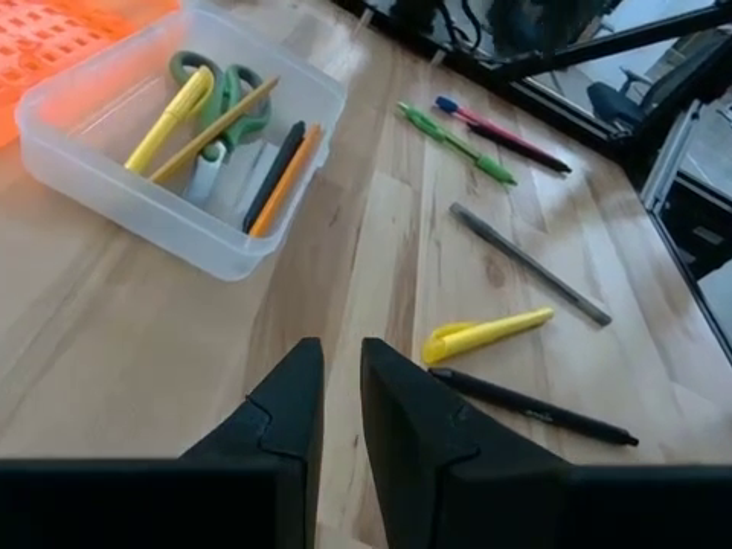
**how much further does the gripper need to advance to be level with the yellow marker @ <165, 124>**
20.2 cm.

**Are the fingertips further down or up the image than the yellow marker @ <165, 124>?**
Down.

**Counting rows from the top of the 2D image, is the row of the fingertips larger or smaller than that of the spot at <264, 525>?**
Smaller.

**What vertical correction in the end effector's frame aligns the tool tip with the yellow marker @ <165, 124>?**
Up by 4.2 cm.

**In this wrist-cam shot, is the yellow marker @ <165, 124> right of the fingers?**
No.

